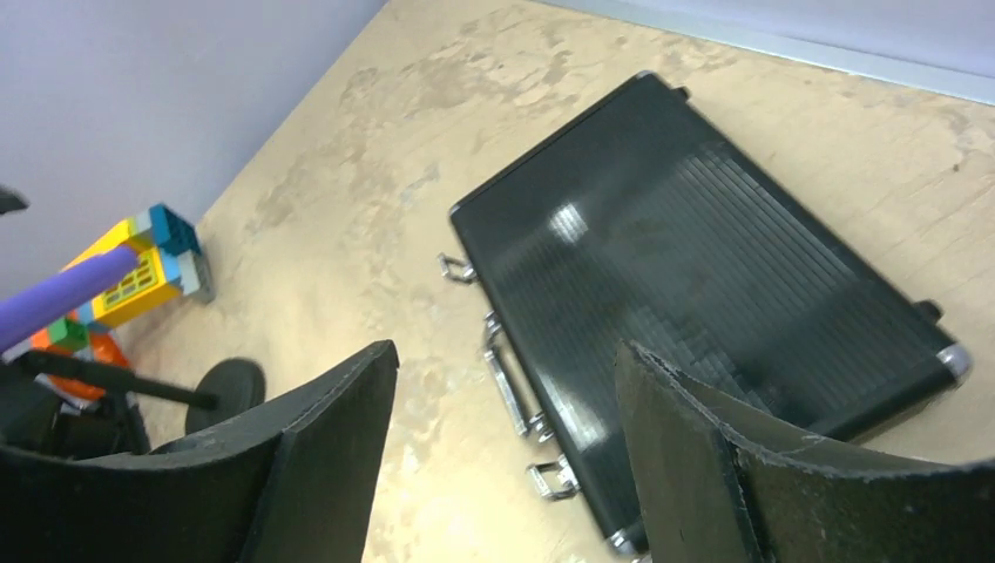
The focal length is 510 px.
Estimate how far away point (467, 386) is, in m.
0.43
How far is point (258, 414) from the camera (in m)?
0.09
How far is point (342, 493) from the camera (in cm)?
10.1
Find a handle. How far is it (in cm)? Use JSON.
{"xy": [492, 327], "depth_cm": 40.5}
